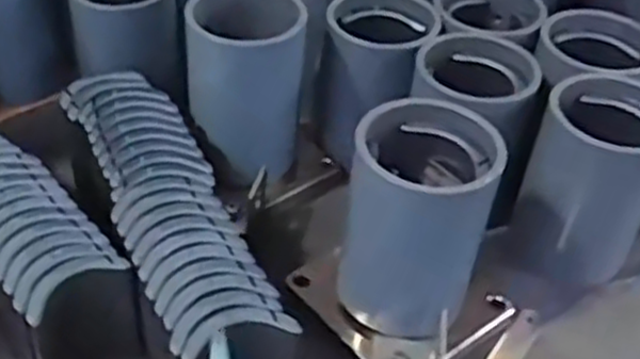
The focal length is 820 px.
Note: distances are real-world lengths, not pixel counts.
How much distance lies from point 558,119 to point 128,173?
0.266m

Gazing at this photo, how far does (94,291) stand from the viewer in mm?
450

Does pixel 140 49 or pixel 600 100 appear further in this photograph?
pixel 140 49

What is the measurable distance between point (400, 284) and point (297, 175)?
12.8 cm

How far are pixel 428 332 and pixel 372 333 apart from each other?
0.112 feet

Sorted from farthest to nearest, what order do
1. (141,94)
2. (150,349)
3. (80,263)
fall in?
(141,94) > (150,349) > (80,263)

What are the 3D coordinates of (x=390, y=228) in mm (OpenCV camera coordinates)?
(44, 31, 522)

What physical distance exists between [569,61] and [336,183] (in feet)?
0.607

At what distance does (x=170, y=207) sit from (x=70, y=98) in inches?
5.01

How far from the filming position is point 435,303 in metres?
0.541

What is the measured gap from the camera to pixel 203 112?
56.7 centimetres

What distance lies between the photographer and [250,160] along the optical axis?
0.587m

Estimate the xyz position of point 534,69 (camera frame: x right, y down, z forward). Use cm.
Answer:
(14.2, -7.3, 56.3)

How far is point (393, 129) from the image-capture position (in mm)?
493

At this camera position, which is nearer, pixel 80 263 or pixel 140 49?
pixel 80 263

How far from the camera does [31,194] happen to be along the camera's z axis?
0.481 m

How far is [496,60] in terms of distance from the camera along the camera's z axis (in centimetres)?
58.4

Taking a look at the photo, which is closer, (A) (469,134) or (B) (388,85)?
(A) (469,134)

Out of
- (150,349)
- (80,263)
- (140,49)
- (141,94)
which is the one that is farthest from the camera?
(140,49)

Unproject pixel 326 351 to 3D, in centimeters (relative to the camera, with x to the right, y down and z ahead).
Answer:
(0.4, 10.5, 50.0)

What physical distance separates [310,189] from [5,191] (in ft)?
0.764

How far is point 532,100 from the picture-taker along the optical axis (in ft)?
1.792

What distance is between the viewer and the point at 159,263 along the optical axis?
43.9 centimetres
